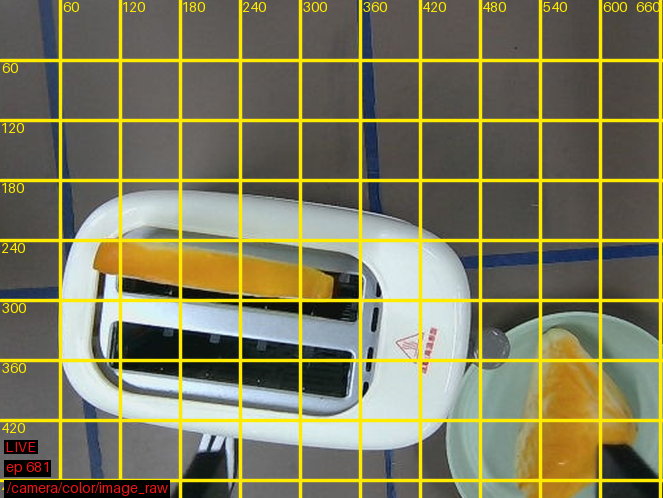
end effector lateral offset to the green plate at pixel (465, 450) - right: 70 millimetres
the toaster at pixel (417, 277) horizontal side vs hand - right
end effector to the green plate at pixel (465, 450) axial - 317 millimetres
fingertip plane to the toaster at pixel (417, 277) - 164 millimetres
